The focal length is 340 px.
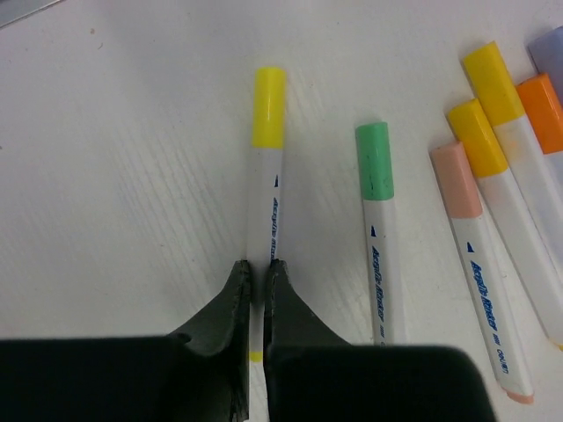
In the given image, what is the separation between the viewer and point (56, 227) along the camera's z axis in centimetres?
15.2

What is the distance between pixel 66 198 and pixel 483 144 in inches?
6.97

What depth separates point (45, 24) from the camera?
13.9cm

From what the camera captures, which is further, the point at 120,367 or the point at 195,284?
the point at 195,284

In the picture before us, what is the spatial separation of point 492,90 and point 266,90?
0.089m

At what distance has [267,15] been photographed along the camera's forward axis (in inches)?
5.36

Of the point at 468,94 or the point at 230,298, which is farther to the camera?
the point at 468,94

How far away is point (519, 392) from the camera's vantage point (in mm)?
154

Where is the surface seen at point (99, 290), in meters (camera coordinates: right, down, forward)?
(-0.086, 0.035, 0.156)

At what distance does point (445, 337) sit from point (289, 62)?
0.140m

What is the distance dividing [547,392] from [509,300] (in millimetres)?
52

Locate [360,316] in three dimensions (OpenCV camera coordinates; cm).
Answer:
(3.3, 4.7, 15.6)

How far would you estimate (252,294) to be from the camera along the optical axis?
4.10 inches

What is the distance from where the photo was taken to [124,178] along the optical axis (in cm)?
14.8

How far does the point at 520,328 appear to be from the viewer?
15.7 cm

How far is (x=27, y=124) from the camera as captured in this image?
0.145 metres

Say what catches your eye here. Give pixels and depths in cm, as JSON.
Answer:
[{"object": "mint-capped pen", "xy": [380, 255], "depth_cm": 14.6}, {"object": "yellow-capped pen", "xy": [266, 202], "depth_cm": 13.8}]
